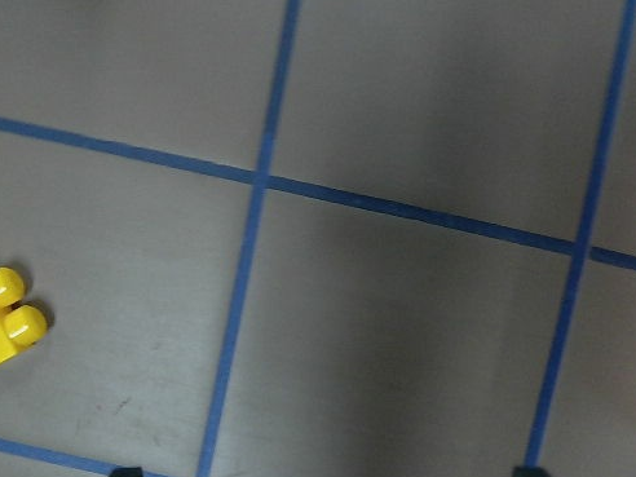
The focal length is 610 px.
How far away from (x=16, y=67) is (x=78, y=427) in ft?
0.789

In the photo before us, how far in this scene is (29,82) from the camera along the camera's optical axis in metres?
0.387

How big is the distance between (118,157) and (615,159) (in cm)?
31.9

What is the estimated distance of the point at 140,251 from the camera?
0.388 metres

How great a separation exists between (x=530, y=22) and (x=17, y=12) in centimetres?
32.6

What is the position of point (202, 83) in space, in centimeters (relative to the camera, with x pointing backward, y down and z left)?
(-38.5, -9.9, 7.4)

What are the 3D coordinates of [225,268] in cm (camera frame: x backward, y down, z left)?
(-39.2, 1.9, 6.0)

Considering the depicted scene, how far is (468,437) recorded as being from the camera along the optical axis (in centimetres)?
41.0

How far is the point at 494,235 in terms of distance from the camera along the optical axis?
1.308ft

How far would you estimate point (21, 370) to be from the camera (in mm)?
392

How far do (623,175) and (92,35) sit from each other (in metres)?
0.352

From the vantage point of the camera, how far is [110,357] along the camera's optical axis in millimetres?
392

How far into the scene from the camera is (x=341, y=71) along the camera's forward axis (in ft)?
1.268

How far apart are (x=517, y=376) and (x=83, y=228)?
0.302 meters

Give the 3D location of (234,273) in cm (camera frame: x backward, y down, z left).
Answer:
(-39.2, 2.3, 5.4)

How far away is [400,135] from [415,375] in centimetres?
15.8

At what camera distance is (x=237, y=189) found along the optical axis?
38.8 centimetres

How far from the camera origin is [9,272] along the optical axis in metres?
0.377
